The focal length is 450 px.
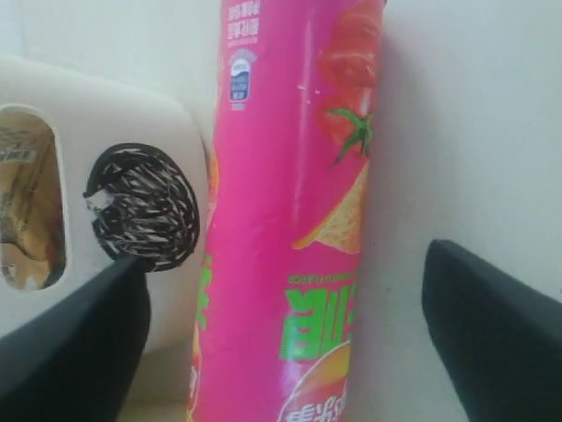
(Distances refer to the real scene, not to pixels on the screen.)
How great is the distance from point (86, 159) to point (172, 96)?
8.7 cm

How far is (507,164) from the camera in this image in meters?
0.150

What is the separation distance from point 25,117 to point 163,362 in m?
0.154

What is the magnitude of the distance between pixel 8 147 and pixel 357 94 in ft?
0.439

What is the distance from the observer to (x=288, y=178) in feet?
0.468

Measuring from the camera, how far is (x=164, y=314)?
0.709 feet

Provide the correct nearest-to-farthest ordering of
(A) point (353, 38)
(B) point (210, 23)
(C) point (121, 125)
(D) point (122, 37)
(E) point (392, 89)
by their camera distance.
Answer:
(A) point (353, 38)
(E) point (392, 89)
(C) point (121, 125)
(B) point (210, 23)
(D) point (122, 37)

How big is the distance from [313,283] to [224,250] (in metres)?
0.032

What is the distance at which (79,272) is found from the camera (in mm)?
178

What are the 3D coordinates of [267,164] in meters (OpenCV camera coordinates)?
(-0.004, -0.015, 0.144)

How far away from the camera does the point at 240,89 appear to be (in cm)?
14.7

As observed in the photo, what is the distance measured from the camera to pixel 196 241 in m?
0.226

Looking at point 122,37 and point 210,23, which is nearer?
point 210,23

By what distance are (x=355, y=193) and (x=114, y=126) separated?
11.6cm

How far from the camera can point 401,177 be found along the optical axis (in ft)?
0.565

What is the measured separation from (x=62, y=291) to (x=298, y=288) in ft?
0.301

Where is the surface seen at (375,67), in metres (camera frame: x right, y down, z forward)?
(0.032, -0.048, 0.152)

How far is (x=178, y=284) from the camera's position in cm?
21.8

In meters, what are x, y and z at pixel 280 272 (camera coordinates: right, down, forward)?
(0.000, 0.019, 0.144)

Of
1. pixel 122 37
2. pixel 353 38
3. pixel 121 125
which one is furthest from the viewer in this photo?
pixel 122 37

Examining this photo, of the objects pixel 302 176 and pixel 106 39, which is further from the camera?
pixel 106 39

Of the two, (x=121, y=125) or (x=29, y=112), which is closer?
(x=29, y=112)

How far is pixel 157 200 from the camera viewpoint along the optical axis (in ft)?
0.698
